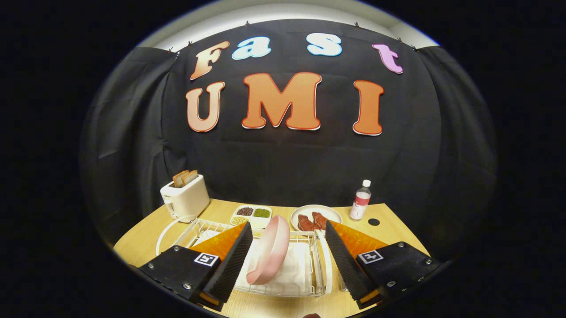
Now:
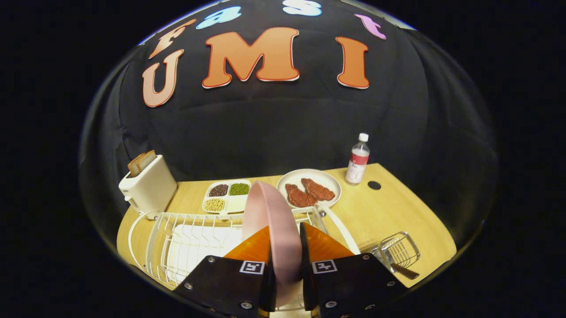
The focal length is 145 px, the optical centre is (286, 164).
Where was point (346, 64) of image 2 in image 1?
[361, 111]
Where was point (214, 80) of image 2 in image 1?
[252, 122]
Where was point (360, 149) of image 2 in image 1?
[363, 193]
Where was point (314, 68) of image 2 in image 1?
[333, 115]
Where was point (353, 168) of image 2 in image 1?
[355, 207]
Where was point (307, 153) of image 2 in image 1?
[322, 190]
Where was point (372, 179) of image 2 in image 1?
[373, 217]
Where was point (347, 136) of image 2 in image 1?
[357, 179]
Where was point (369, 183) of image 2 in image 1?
[370, 220]
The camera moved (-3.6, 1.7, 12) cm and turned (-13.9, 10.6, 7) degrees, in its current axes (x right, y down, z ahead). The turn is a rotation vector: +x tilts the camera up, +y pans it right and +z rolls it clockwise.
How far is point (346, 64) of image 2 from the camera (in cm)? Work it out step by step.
Same point in image 1: (361, 111)
Lens distortion: too large to triangulate
Depth ≈ 38.1 cm
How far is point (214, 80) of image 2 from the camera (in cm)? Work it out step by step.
Same point in image 1: (252, 122)
Lens distortion: too large to triangulate
Depth ≈ 37.7 cm
